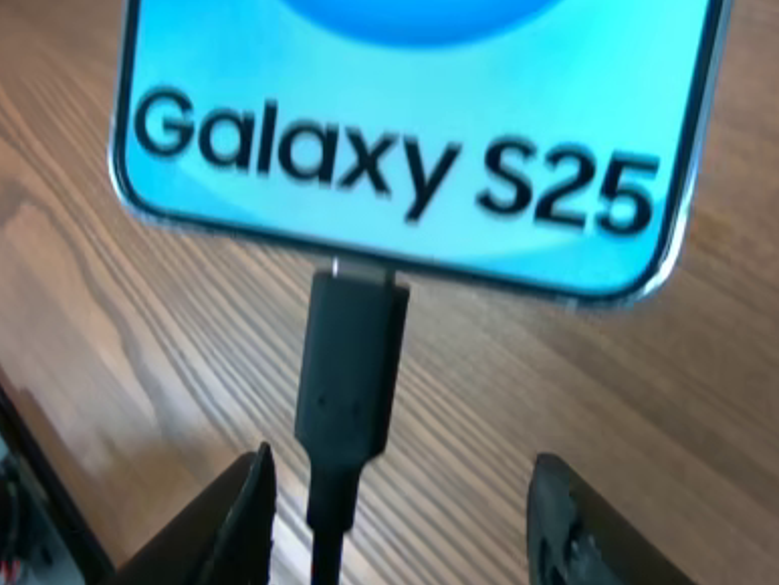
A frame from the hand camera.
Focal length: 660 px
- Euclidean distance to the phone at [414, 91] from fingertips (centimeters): 5.6
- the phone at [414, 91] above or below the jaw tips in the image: above
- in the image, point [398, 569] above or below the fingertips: below
